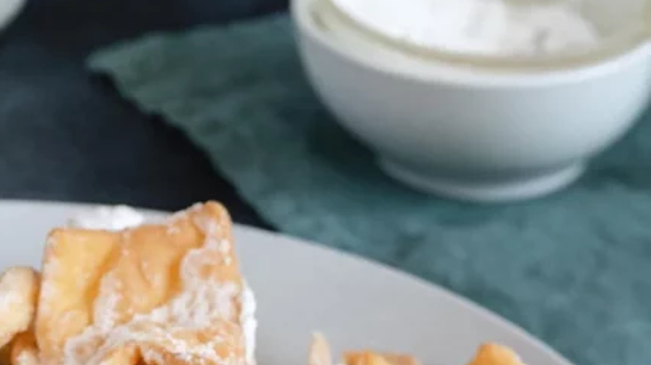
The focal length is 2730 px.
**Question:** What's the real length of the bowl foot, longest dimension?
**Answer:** Measured along its longest side, the bowl foot is about 2.1 inches.

